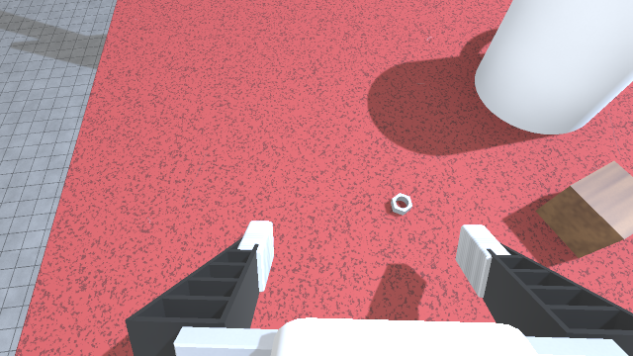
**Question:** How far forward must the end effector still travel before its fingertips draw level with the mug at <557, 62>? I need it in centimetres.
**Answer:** approximately 5.4 cm

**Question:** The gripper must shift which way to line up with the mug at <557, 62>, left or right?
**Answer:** right

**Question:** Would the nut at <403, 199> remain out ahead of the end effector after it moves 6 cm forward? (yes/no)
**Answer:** no

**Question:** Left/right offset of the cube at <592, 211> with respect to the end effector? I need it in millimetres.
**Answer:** 102 mm to the right

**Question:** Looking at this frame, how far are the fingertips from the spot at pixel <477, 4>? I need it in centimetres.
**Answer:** approximately 23.2 cm

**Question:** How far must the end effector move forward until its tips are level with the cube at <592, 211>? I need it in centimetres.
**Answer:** approximately 1.4 cm

